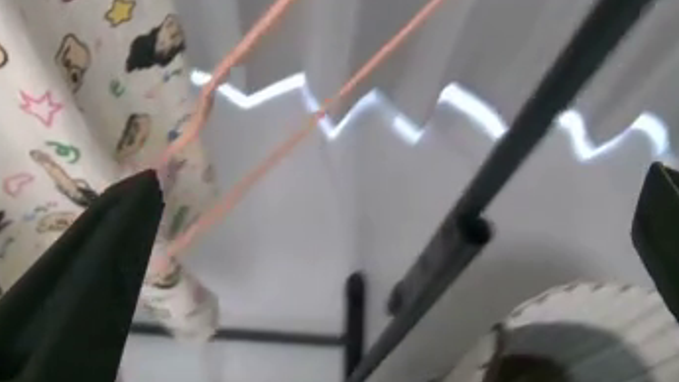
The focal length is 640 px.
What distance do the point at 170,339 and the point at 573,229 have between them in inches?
32.92

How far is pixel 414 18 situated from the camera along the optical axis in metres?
1.090

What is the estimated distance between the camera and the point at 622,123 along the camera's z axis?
138.9 cm

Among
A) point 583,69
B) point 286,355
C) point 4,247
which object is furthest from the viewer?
point 286,355

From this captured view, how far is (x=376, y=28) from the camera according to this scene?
1.121 meters

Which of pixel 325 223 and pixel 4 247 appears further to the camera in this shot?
pixel 325 223

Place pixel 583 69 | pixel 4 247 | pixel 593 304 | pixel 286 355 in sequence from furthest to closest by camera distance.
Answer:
pixel 286 355 → pixel 593 304 → pixel 4 247 → pixel 583 69

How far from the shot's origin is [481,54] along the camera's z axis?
1.191 m

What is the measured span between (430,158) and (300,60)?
337 millimetres

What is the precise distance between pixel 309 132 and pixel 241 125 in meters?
0.141

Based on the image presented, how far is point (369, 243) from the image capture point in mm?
1246

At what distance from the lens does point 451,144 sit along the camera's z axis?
1.354 metres

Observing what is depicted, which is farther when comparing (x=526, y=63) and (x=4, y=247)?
(x=526, y=63)

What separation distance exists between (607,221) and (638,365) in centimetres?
47.7

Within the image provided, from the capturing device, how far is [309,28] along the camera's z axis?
1164 mm

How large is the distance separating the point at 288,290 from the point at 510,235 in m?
0.470

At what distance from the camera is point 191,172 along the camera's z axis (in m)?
0.615

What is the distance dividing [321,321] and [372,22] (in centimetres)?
54.6

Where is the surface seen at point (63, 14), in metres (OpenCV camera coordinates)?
(-0.149, -0.096, 0.347)

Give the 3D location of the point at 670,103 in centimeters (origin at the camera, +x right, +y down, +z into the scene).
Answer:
(71.9, -19.1, 135.9)

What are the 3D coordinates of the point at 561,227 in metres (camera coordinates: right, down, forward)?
(0.467, 0.076, 1.320)

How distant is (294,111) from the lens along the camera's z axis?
52.28 inches
